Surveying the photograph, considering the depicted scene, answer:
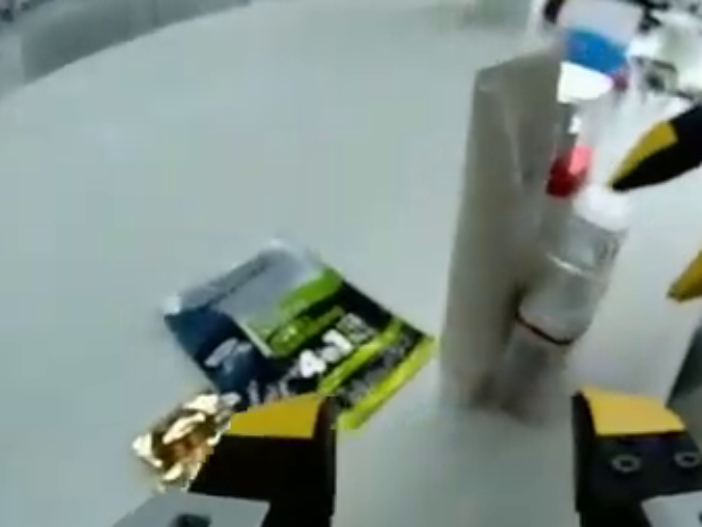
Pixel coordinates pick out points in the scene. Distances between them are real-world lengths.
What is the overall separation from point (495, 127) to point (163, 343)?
253 mm

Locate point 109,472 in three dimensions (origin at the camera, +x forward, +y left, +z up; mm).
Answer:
(211, 148, -124)

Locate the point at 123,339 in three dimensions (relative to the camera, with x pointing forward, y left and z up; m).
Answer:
(0.280, 0.163, -0.056)

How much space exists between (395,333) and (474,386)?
0.07m

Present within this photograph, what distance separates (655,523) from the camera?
4.9 centimetres

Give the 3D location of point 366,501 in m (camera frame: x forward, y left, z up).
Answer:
(0.202, -0.002, -0.121)

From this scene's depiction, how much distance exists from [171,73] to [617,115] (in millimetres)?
696

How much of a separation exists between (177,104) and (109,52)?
493mm

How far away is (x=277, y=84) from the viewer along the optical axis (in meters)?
0.58

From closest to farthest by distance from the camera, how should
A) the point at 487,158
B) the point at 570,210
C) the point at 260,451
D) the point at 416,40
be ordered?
the point at 260,451, the point at 487,158, the point at 570,210, the point at 416,40

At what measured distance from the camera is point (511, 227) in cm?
14.3

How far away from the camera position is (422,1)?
38.51 inches

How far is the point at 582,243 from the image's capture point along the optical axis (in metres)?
0.15

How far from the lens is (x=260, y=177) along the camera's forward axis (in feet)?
1.34

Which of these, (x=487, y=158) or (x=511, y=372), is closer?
(x=487, y=158)

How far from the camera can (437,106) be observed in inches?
19.64

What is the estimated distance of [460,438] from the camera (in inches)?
8.69

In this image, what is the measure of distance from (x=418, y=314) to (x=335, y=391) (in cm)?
7.6

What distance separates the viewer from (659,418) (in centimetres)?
7.9

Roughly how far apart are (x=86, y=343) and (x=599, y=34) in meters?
0.73

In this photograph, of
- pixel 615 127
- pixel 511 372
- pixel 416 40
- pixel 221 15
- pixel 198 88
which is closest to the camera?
pixel 511 372

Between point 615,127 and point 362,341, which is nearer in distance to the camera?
point 362,341
